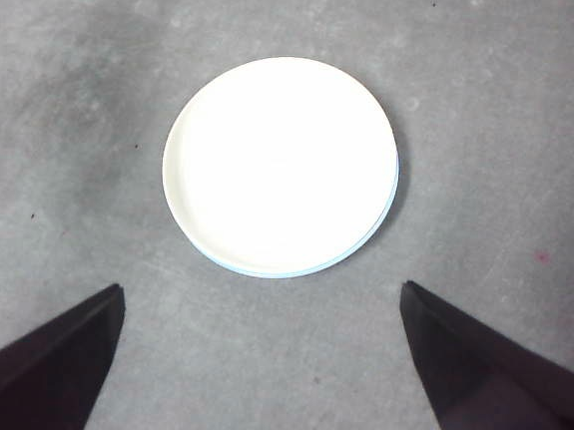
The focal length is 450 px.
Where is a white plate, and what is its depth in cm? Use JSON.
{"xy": [280, 170], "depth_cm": 41.6}
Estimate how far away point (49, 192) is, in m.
0.456
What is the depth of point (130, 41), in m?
0.529
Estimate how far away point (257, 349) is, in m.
0.353
